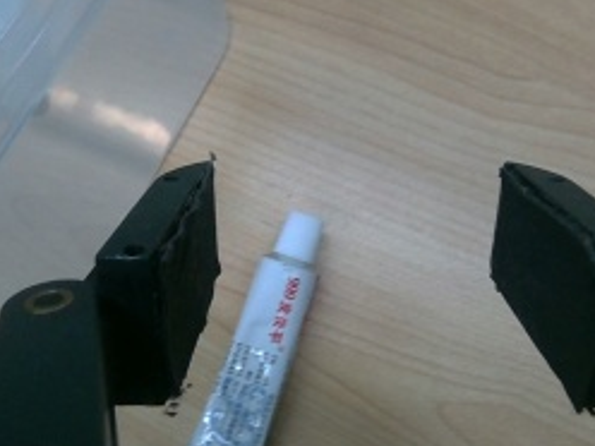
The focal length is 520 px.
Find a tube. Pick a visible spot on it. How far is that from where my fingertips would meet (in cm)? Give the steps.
Where the fingertips would meet: at (352, 195), depth ≈ 11.2 cm
Tube: at (267, 351), depth ≈ 16.7 cm
Forward = object depth − fingertip depth = 16.7 − 11.2 = 5.5 cm
Right of the fingertips ≈ -2.3 cm
Down from the fingertips ≈ 5.3 cm
Distance = √(forward² + right² + down²) = √(5.5² + (-2.3)² + 5.3²) = 8.0 cm
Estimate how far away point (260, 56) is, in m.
0.220
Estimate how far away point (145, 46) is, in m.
0.221
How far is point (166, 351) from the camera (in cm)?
7.3
